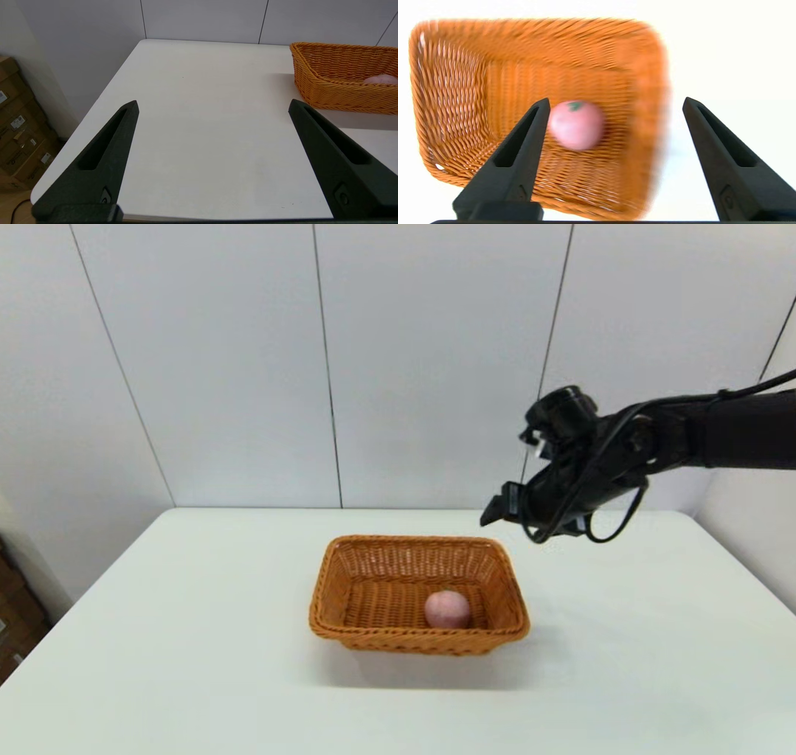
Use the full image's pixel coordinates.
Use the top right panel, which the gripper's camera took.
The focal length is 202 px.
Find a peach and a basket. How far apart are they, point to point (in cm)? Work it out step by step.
Peach: pixel (576, 125), depth ≈ 23.3 cm
Basket: pixel (460, 102), depth ≈ 28.8 cm
Difference across the image ≈ 17.6 cm
Depth difference = 28.8 - 23.3 = 5.5 cm
Distance = √(difference across the image² + depth difference²) = √(17.6² + 5.5²) = 18.4 cm
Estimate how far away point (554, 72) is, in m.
0.29
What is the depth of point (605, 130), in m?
0.28
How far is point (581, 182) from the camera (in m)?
0.25
